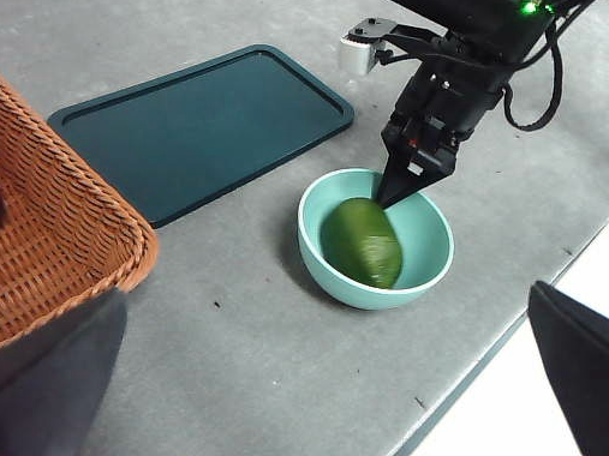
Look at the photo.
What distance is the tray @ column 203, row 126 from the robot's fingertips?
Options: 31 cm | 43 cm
43 cm
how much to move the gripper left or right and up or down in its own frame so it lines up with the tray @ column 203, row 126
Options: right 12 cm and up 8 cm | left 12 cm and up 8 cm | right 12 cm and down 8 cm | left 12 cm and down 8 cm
left 12 cm and down 8 cm
